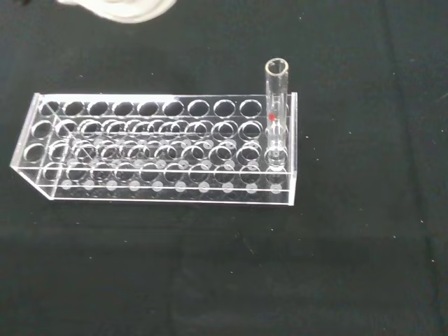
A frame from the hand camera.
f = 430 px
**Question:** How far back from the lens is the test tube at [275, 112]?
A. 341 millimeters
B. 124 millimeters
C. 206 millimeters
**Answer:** A

